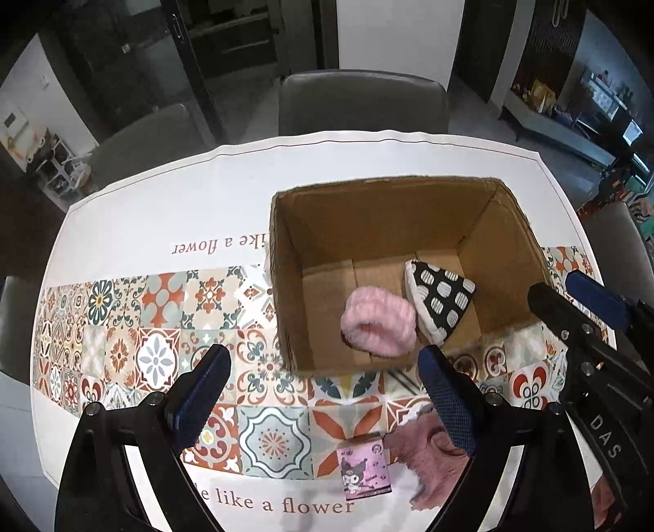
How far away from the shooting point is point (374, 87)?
405 mm

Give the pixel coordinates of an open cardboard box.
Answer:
[286, 286]

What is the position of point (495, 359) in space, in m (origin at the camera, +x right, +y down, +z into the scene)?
(0.232, 0.111, 0.271)

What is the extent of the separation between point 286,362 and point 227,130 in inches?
80.39

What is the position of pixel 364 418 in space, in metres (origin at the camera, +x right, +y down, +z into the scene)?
(0.048, 0.164, 0.261)

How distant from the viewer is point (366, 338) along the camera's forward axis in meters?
0.256

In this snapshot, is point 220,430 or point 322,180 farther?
point 322,180

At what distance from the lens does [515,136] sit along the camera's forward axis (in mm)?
1563

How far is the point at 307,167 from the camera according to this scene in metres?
0.417

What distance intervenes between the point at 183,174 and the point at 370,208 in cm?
43.4

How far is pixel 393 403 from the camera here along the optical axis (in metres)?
0.265

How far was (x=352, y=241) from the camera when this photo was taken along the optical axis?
0.280 meters

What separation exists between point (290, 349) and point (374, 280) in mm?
188

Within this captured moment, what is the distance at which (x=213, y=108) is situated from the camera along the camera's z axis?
1.146 meters

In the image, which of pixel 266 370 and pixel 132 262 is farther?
pixel 132 262

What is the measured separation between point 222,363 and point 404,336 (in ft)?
0.623

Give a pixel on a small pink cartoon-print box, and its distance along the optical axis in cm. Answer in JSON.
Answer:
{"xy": [365, 467], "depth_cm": 21.3}

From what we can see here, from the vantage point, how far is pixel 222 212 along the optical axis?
0.390 metres

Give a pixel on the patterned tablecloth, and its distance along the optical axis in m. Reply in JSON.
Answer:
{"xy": [143, 327], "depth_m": 0.317}

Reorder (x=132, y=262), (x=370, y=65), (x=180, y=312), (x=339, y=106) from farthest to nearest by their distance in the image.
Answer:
(x=370, y=65) → (x=339, y=106) → (x=132, y=262) → (x=180, y=312)
